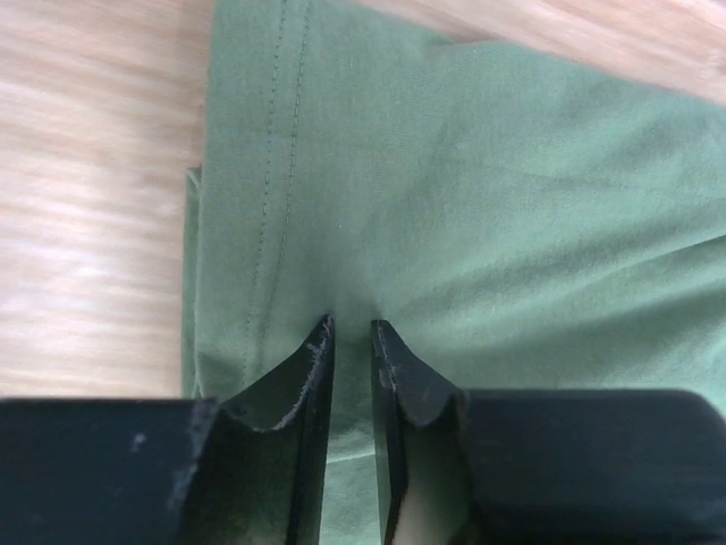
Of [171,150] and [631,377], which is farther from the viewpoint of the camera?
[631,377]

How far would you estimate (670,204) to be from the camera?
6.31 inches

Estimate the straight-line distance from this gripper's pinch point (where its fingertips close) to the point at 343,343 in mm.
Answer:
6

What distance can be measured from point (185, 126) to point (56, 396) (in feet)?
0.32

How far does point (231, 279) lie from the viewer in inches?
5.40

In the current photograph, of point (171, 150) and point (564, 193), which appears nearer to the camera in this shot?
point (171, 150)

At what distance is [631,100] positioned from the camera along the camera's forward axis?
0.484 ft

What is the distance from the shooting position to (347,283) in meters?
0.15

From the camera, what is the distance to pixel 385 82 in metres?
0.13

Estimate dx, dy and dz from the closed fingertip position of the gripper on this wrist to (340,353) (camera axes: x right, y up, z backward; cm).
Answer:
(-0.5, -0.8, -0.2)

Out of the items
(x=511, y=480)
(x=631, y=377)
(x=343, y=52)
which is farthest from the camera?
(x=631, y=377)

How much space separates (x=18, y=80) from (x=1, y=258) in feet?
0.16

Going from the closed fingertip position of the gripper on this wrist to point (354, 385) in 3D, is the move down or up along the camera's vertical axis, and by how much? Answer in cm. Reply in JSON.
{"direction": "down", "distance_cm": 2.0}

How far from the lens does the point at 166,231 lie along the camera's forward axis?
0.14 m

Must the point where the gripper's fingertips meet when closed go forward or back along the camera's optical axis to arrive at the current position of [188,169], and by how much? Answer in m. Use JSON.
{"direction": "back", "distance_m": 0.020}

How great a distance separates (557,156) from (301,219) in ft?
0.28

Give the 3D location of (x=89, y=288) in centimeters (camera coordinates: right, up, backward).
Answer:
(-8.4, -0.4, -13.5)

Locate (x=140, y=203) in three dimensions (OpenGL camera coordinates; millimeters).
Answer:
(-66, 21, -131)

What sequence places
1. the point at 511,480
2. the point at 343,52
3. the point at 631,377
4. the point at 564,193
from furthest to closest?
the point at 631,377
the point at 564,193
the point at 343,52
the point at 511,480

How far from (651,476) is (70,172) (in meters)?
0.15

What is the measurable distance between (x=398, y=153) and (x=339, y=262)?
0.128 feet

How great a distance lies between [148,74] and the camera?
0.395 feet

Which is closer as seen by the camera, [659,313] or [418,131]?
[418,131]

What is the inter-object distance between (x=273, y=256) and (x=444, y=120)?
67mm

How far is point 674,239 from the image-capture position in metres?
0.16

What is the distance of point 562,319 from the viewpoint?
0.17m

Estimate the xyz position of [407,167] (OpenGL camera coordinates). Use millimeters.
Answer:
(14, 34, -141)
